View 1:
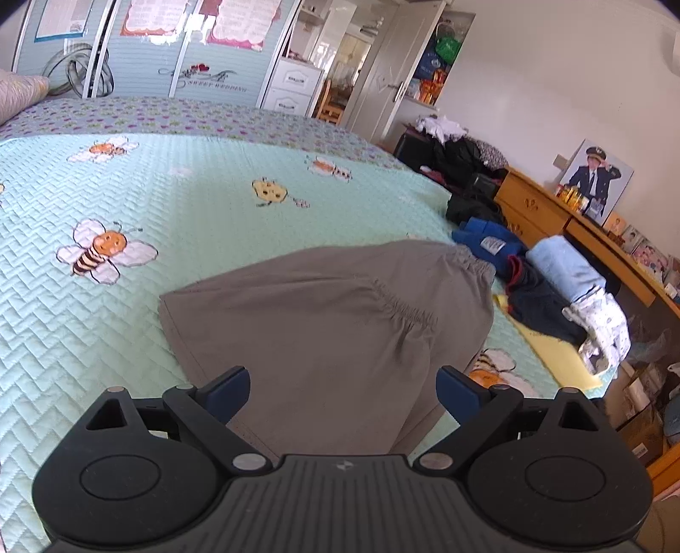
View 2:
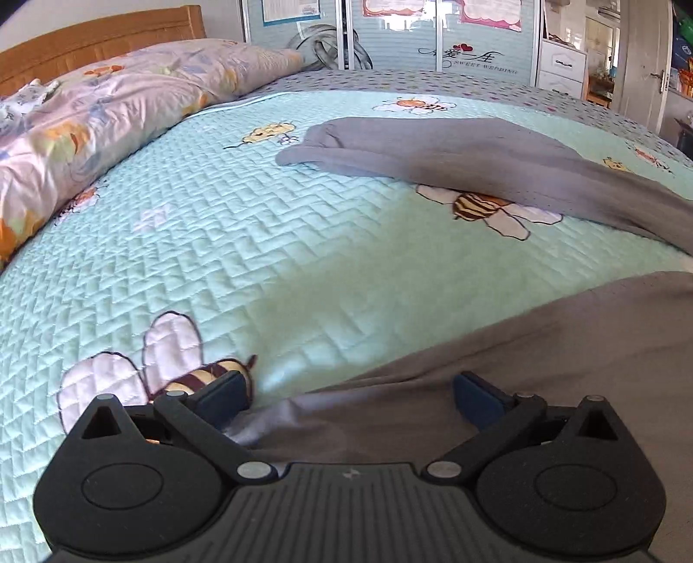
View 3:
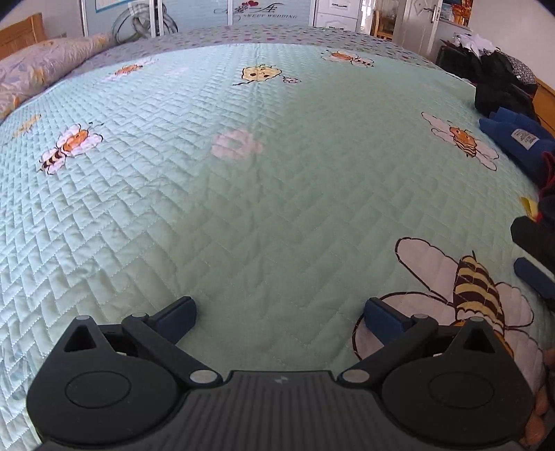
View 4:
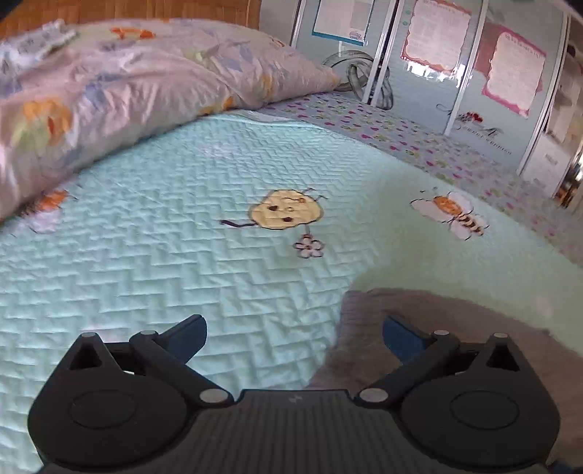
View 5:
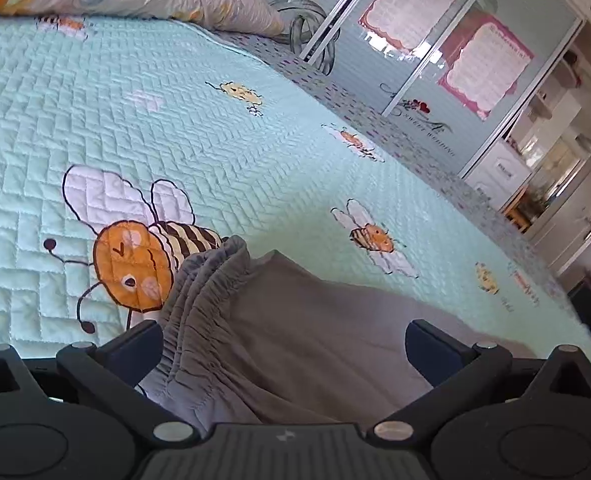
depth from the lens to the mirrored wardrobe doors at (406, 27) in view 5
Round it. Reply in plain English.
About 84in.

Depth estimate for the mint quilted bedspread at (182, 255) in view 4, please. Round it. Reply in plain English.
That's 9in.

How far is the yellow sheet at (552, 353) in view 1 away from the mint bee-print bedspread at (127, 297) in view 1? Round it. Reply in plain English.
Estimated: 25in.

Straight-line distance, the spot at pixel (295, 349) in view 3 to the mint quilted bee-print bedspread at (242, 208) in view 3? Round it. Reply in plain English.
Straight line: 4in.

